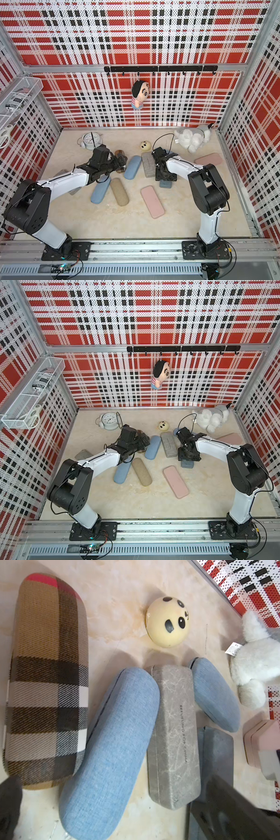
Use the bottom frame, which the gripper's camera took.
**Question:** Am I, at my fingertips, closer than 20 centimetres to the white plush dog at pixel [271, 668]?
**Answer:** no

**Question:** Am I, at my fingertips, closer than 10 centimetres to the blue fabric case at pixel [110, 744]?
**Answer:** yes

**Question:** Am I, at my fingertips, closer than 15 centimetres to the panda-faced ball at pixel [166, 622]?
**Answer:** no

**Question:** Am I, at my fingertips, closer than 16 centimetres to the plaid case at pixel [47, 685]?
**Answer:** yes

